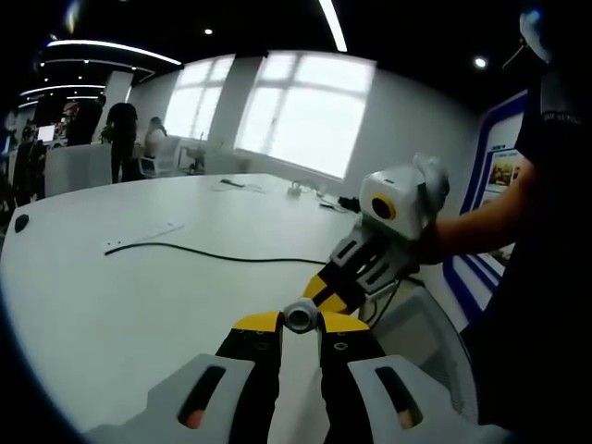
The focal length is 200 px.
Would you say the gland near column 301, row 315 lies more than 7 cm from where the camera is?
Yes
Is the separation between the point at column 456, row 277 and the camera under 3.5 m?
Yes
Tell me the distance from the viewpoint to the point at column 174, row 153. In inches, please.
Roughly 105.4 in
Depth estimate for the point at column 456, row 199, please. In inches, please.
Roughly 69.5 in
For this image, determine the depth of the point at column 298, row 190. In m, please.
Roughly 1.597 m
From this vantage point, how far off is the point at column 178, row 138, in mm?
Roughly 2650 mm
